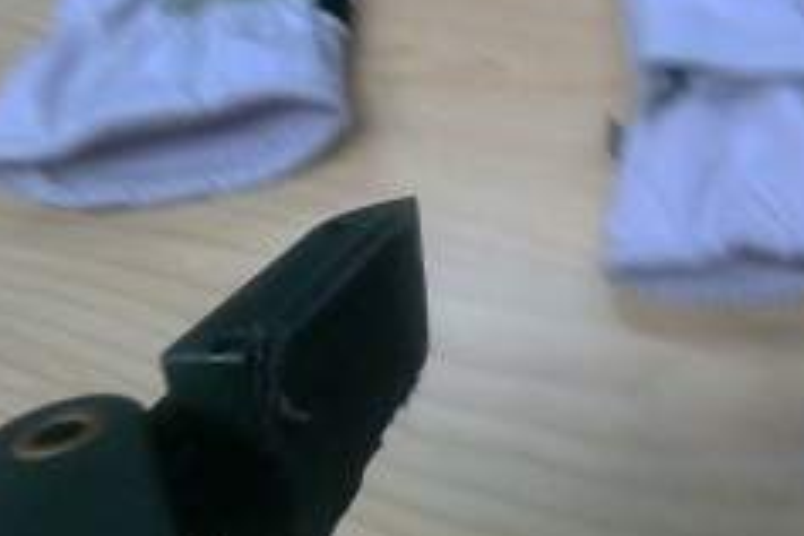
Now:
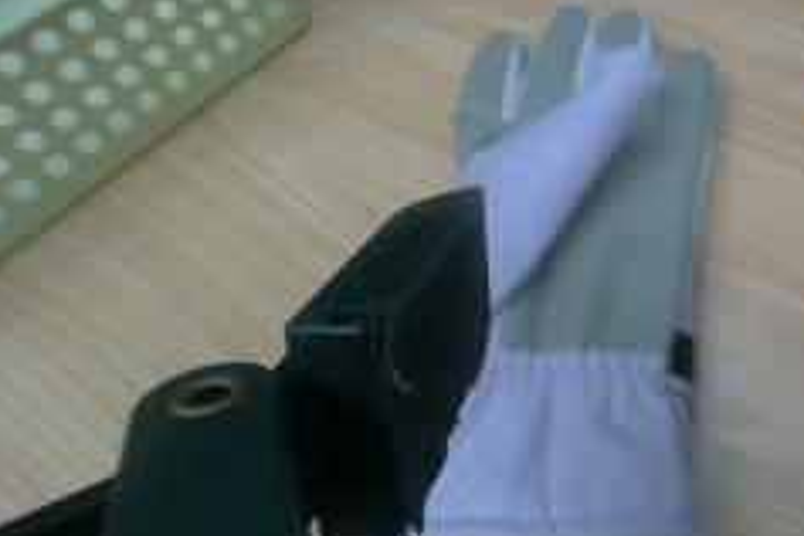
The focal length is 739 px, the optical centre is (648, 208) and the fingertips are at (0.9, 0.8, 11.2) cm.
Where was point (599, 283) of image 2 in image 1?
out of view
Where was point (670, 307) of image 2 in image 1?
out of view
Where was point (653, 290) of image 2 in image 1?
out of view
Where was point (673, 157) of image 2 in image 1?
out of view
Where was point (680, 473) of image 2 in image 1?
[324, 63]
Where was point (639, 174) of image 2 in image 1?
out of view
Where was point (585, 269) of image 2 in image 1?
out of view
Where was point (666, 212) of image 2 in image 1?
out of view
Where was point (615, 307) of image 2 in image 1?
out of view
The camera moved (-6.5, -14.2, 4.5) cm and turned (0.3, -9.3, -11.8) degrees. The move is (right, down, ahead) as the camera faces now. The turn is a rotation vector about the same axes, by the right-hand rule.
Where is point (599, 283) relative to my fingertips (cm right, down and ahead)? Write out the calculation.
In image 1: out of view, so can't triangulate
Estimated depth: about 25.6 cm
Right of the camera = (x - centre x) * depth / focal length = (599 - 648) * 25.6 / 739 = -1.7 cm
Down from the camera = (y - centre y) * depth / focal length = (283 - 208) * 25.6 / 739 = 2.6 cm
From the fingertips = (right, down, depth) - fingertips = (-1.7, 2.6, 25.6) - (0.9, 0.8, 11.2) = (-2.6, 1.8, 14.4) cm
Between the fingers? no
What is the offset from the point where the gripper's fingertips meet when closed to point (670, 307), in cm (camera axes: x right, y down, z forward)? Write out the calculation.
In image 1: out of view, so can't triangulate
Estimated depth: about 24.9 cm
Right of the camera = (x - centre x) * depth / focal length = (670 - 648) * 24.9 / 739 = 0.7 cm
Down from the camera = (y - centre y) * depth / focal length = (307 - 208) * 24.9 / 739 = 3.3 cm
From the fingertips = (right, down, depth) - fingertips = (0.7, 3.3, 24.9) - (0.9, 0.8, 11.2) = (-0.2, 2.5, 13.7) cm
Between the fingers? no
